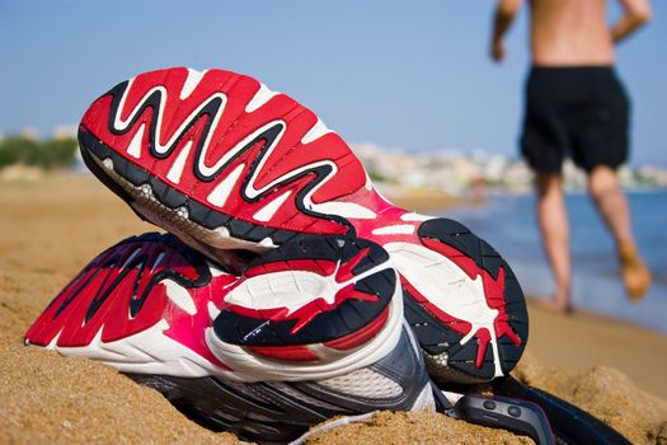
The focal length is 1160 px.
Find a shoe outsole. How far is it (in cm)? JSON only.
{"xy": [258, 237], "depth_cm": 65.6}
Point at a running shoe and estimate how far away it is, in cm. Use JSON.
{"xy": [289, 193], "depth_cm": 66.3}
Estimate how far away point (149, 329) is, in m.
0.65
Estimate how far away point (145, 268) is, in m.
0.68
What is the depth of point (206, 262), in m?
0.68
